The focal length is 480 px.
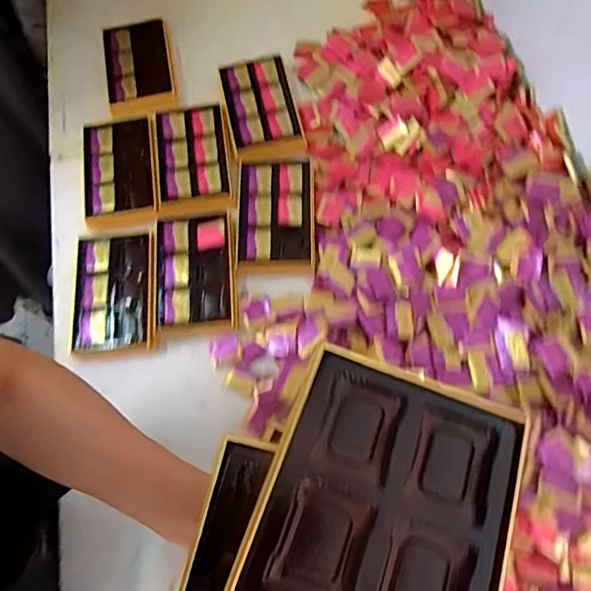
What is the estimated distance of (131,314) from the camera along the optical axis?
0.636 meters

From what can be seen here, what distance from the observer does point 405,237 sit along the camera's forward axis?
64.6 centimetres

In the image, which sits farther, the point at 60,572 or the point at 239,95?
the point at 239,95

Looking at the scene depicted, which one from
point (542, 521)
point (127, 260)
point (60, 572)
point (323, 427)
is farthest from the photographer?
point (127, 260)

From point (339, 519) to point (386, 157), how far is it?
0.575m

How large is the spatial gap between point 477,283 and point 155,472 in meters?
0.419

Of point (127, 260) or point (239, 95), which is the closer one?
point (127, 260)

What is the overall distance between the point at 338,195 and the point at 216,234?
18.1 cm

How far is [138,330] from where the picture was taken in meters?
0.628

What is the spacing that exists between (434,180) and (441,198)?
0.035 meters

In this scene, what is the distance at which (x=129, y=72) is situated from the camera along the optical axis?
0.776m

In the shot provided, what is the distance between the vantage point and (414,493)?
0.209 meters

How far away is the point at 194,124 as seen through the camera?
0.726 metres

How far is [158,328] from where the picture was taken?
62.1cm

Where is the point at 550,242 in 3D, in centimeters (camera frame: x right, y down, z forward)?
(29.7, -6.2, 56.0)

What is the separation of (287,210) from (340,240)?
85 mm

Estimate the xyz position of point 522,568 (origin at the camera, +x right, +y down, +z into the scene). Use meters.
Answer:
(0.234, 0.282, 0.496)

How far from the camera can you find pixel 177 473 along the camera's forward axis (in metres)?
0.400

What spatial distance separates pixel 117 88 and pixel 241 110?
0.206 m

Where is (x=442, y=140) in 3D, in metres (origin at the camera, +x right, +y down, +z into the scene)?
(0.208, -0.220, 0.681)

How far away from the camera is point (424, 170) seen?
0.678 metres

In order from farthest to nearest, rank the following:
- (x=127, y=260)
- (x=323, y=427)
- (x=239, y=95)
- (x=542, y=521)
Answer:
(x=239, y=95) > (x=127, y=260) > (x=542, y=521) > (x=323, y=427)

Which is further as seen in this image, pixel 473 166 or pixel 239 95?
pixel 239 95
